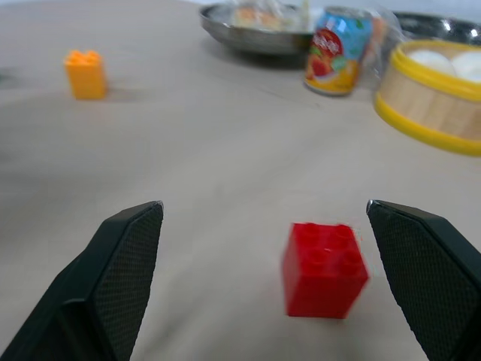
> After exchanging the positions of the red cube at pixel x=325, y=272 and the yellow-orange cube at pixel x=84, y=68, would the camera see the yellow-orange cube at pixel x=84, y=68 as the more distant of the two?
No.
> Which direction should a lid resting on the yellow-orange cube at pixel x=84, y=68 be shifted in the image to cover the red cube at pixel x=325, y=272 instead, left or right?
Right.
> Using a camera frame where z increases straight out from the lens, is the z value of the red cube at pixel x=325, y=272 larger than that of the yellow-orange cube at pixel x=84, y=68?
No.
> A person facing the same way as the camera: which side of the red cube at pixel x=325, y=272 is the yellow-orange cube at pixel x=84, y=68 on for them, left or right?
Left.
